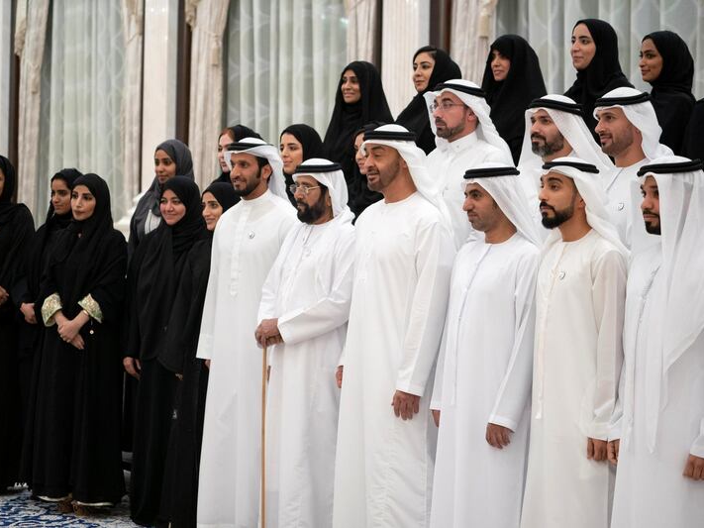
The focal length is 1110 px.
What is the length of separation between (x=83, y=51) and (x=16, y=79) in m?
1.00

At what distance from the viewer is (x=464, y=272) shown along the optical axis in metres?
4.27

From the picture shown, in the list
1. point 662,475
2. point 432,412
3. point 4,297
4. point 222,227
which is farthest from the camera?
point 4,297

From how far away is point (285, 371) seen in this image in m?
5.00

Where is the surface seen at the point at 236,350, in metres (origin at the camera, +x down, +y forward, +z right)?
(0.41, 5.32, -0.55)

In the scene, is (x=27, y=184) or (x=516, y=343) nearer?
(x=516, y=343)

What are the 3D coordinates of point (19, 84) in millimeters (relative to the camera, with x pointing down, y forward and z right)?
(-1794, 11157, -3330)

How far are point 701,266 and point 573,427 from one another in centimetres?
70

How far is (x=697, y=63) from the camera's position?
6385 millimetres

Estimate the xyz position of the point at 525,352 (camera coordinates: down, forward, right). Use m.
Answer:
(0.32, 3.99, 0.62)

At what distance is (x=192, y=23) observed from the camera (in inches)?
372

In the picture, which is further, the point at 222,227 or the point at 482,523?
the point at 222,227

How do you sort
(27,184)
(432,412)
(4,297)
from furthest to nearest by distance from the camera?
(27,184)
(4,297)
(432,412)

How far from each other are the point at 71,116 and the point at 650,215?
26.7 ft

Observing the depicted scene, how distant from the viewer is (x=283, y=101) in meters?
9.00

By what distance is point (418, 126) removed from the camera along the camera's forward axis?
5.69m

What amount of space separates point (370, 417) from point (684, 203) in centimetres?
162

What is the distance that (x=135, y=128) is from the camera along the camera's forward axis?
9.77 metres

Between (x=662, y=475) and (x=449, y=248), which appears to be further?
(x=449, y=248)

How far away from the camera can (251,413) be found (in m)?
5.26

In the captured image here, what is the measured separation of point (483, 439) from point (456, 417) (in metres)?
0.13

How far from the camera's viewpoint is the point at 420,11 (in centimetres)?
759

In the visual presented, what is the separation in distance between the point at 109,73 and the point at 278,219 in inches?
218
